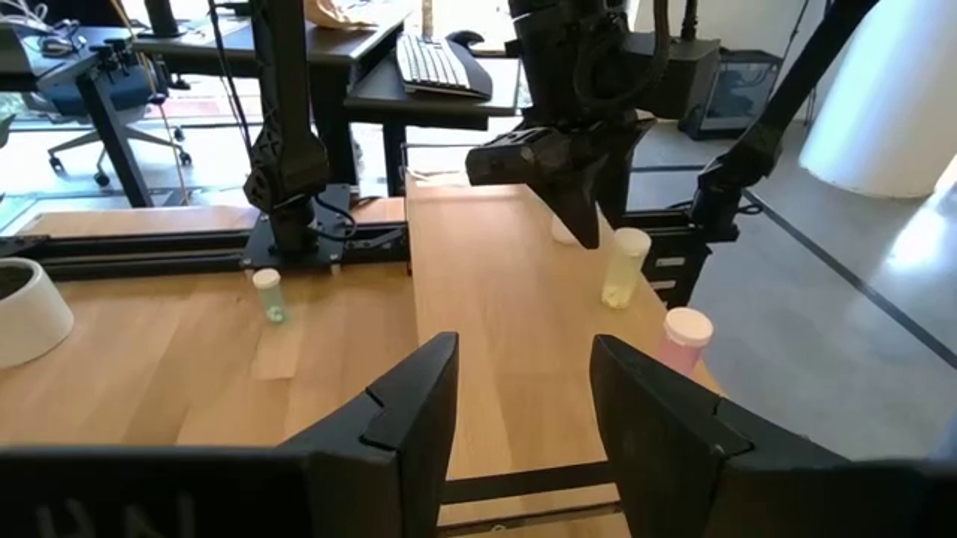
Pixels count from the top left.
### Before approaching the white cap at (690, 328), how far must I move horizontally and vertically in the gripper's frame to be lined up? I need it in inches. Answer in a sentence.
It's 4.3 inches right and 2.7 inches down in the gripper's frame.

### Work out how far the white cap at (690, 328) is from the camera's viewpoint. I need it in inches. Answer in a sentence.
That's 11.0 inches.

